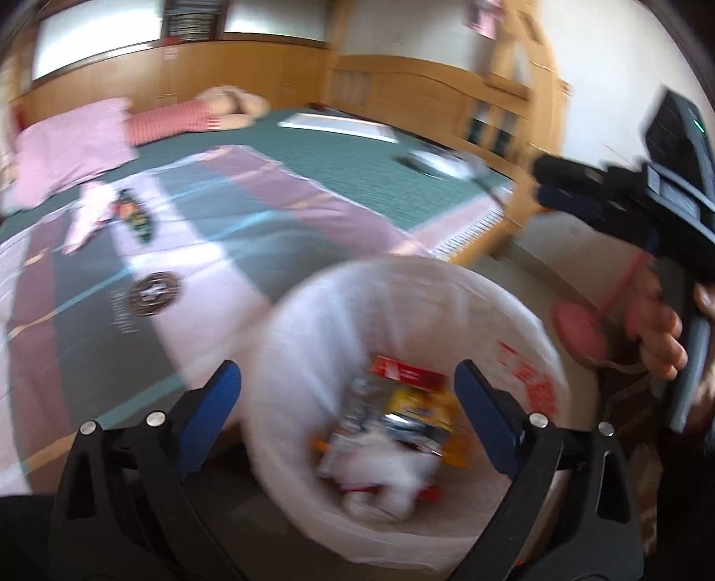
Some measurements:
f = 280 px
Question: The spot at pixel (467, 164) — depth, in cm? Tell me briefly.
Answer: 86.4 cm.

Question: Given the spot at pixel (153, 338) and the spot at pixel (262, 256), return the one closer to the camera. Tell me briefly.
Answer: The spot at pixel (153, 338).

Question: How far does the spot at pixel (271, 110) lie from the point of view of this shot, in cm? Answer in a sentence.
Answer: The spot at pixel (271, 110) sits about 142.2 cm away.

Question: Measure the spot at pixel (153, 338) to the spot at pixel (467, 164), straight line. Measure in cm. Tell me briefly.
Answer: Around 103.3 cm, point to point.

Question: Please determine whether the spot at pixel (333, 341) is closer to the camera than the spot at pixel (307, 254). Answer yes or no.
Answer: yes

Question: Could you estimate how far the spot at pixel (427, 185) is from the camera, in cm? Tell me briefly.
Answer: About 72.6 cm from the camera.

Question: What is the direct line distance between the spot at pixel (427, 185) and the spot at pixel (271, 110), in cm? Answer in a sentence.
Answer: I get 128.7 cm.

